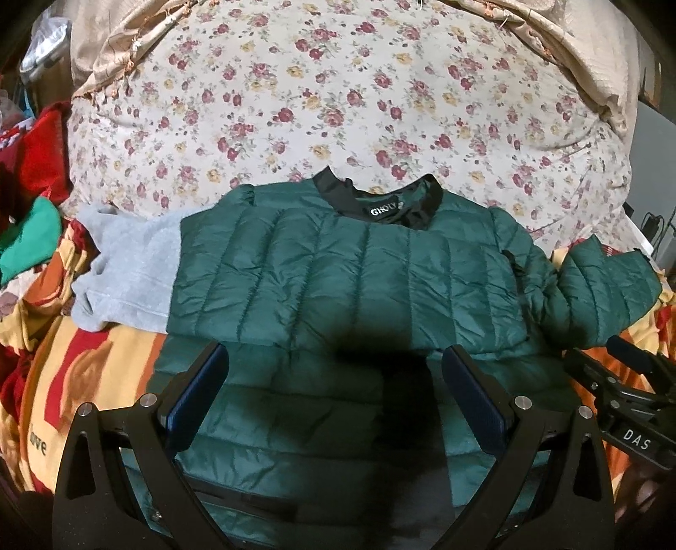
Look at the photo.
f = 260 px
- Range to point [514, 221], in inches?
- 12.8 in
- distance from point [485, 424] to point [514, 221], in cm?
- 36.8 cm
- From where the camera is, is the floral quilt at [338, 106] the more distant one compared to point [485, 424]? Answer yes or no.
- Yes
